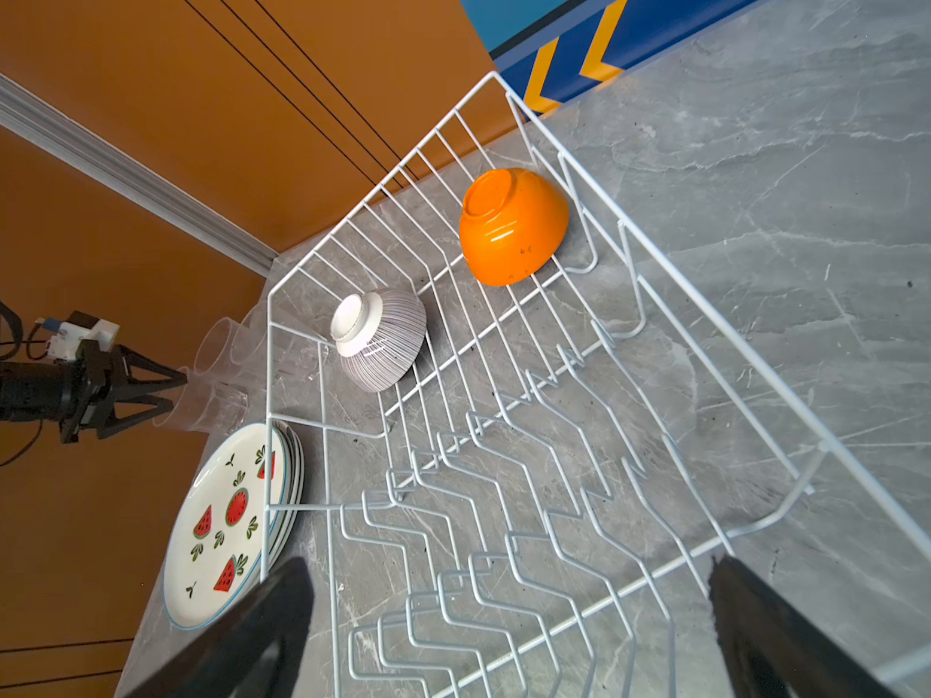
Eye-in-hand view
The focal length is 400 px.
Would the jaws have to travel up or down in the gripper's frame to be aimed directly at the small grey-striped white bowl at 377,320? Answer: down
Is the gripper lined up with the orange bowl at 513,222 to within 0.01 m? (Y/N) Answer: N
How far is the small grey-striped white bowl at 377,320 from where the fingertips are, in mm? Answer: approx. 343 mm
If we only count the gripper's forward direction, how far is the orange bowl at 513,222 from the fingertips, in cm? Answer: approx. 30.4 cm
